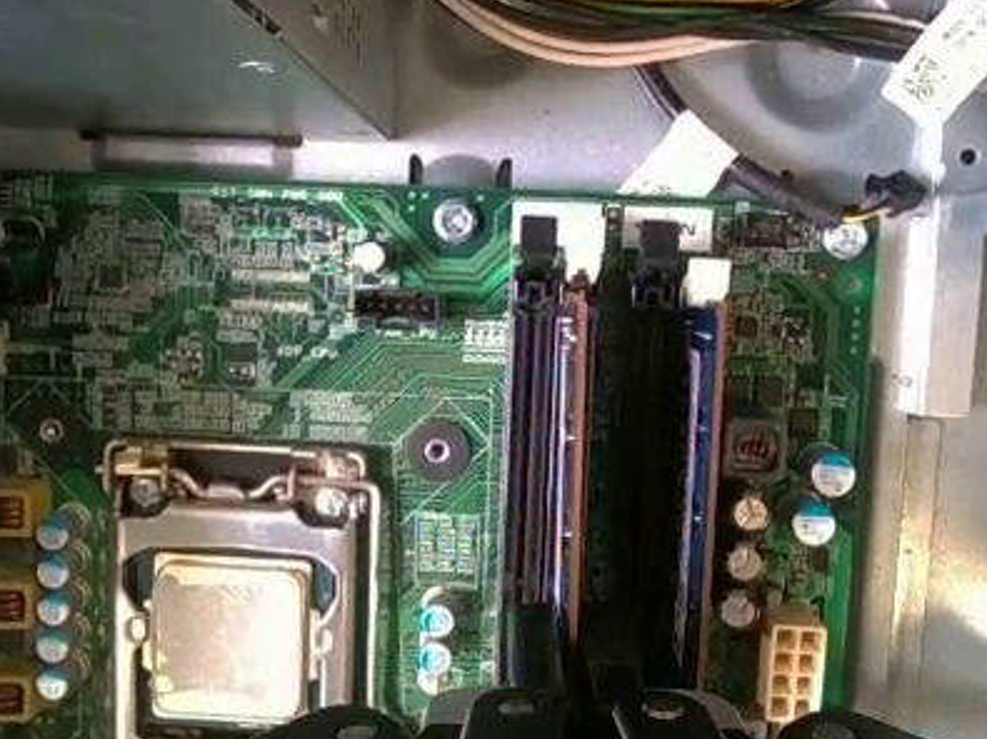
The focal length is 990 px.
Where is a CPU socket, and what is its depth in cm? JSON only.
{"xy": [248, 545], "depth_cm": 18.6}
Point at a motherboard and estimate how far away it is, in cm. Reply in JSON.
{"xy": [98, 475], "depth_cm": 19.0}
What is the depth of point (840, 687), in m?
0.192
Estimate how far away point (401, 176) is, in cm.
19.3
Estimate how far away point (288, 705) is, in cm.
18.9
